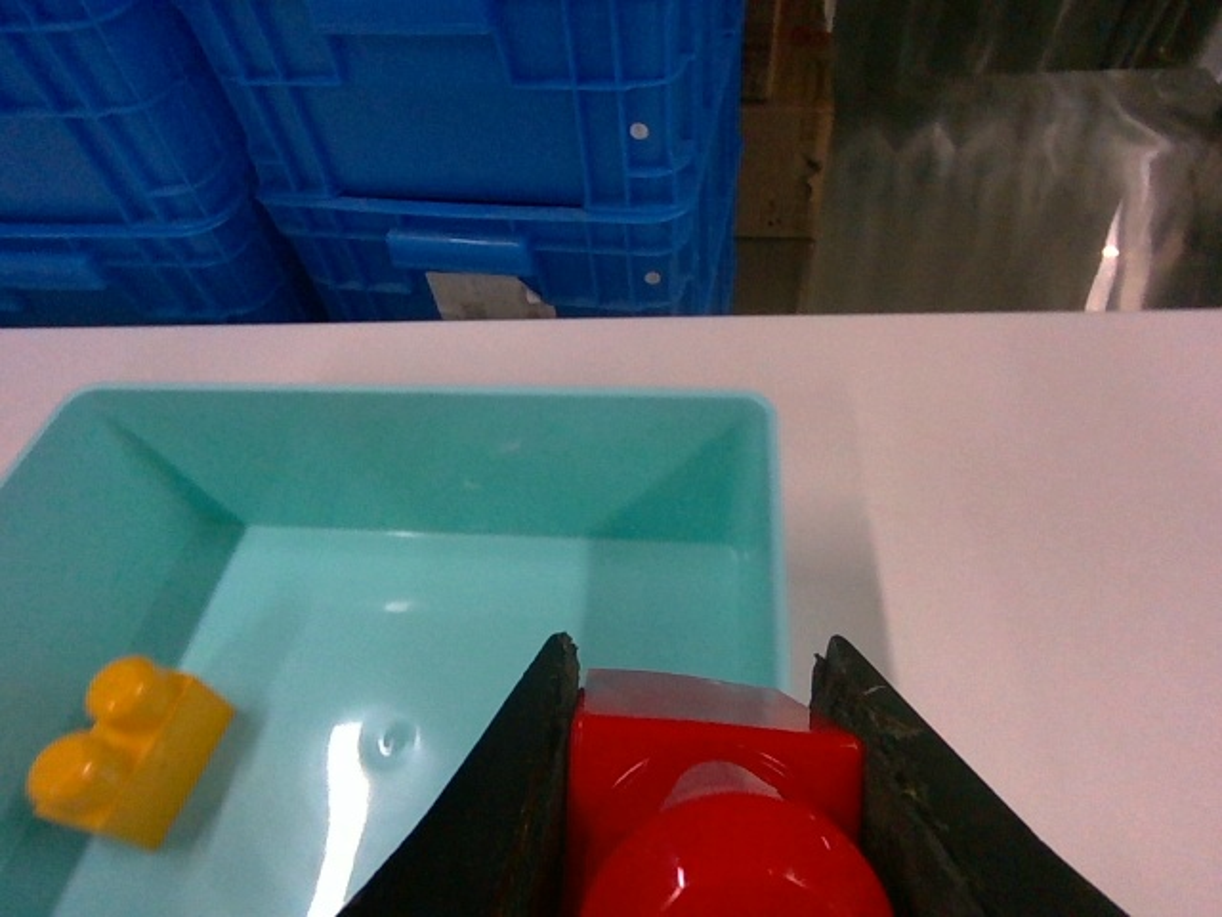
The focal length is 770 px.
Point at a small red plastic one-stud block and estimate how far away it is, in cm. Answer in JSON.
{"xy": [715, 793], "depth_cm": 6.9}
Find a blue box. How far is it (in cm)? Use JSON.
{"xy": [566, 104], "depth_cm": 44.9}
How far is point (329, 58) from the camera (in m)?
0.451
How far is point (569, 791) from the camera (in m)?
0.079
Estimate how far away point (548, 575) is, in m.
0.373
